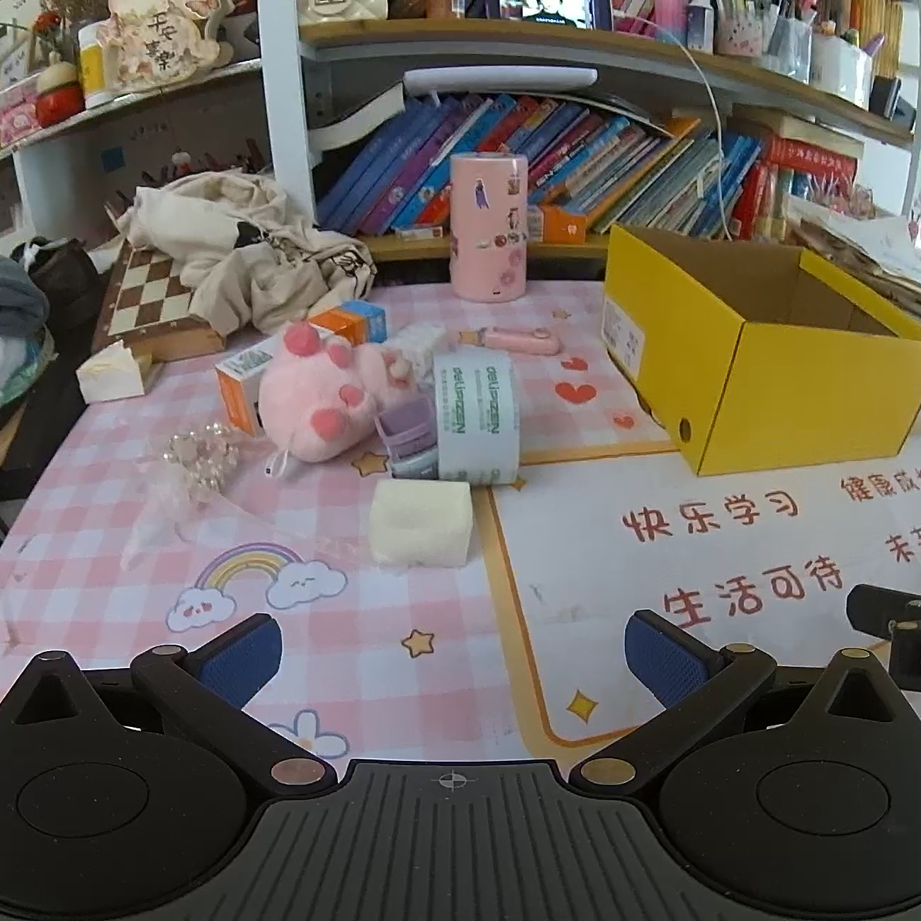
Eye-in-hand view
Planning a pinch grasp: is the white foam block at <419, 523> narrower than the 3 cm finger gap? No.
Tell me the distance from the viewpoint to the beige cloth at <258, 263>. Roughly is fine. The depth is 48 cm.
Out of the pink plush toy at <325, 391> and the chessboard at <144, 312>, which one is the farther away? The chessboard is further.
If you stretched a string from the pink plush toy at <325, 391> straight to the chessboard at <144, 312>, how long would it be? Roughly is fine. approx 30 cm
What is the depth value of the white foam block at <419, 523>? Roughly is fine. 28 cm or so.
